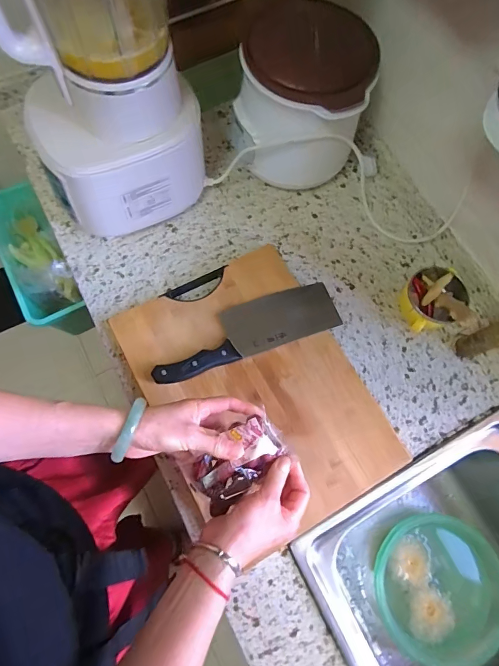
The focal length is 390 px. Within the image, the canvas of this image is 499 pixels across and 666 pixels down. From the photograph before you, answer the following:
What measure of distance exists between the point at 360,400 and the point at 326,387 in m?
0.053

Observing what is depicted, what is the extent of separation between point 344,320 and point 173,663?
49.4 cm

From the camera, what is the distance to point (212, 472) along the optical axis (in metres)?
0.421

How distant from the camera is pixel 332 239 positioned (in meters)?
0.696

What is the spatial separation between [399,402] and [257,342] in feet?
0.792

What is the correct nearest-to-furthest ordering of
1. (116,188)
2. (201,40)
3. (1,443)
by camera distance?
(1,443) → (116,188) → (201,40)

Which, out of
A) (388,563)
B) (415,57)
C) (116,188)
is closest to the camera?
(116,188)

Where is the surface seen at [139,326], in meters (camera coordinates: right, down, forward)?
(-0.166, -0.011, 0.588)

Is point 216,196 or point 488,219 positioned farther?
point 216,196

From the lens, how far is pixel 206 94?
781mm

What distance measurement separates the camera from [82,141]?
52.9 centimetres

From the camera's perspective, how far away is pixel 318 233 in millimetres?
700

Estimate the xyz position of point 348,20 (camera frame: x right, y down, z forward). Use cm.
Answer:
(13.5, -42.6, 53.5)

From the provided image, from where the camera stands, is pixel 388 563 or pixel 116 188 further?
pixel 388 563

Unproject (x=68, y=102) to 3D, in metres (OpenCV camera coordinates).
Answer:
(-0.227, -0.289, 0.490)

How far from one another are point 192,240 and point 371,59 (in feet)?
1.213

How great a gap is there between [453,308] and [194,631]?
532mm

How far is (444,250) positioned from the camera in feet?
2.235

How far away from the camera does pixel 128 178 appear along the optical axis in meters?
0.542

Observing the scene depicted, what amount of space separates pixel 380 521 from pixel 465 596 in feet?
0.558

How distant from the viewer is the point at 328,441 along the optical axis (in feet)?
1.812

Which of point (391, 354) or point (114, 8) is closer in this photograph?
point (114, 8)

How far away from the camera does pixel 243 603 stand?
50.4cm
